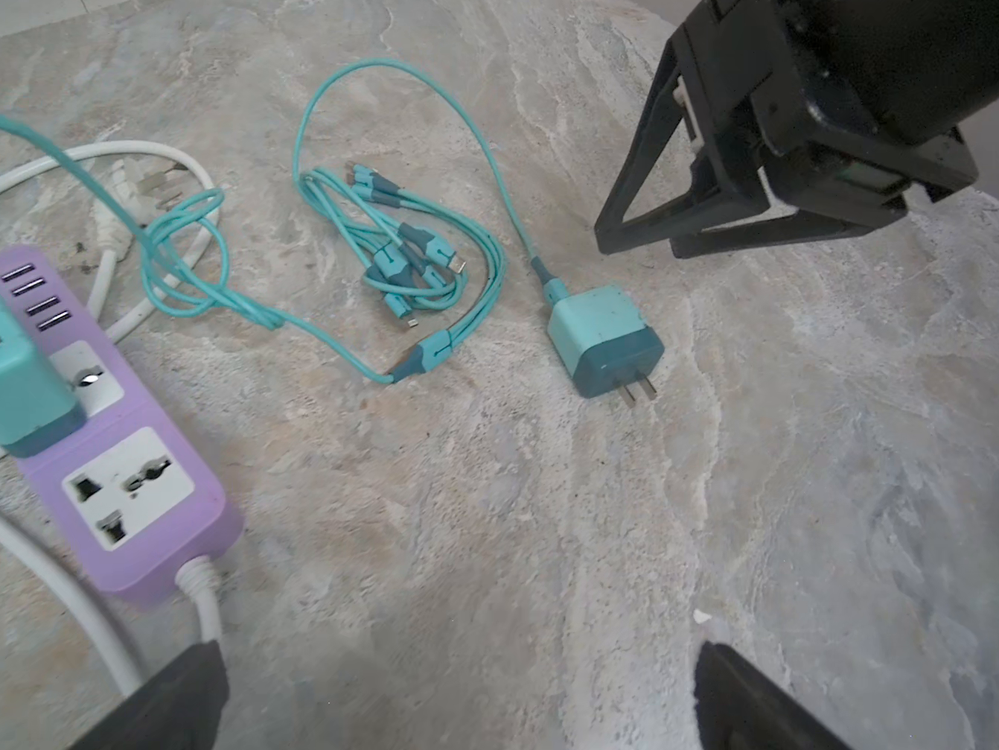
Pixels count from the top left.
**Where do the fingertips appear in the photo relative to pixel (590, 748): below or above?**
above

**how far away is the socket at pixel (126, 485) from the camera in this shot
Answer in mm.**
187mm

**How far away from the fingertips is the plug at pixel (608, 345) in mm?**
178mm

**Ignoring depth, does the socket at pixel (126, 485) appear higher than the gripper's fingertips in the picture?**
yes

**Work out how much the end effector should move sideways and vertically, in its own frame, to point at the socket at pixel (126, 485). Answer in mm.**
left 121mm; down 28mm

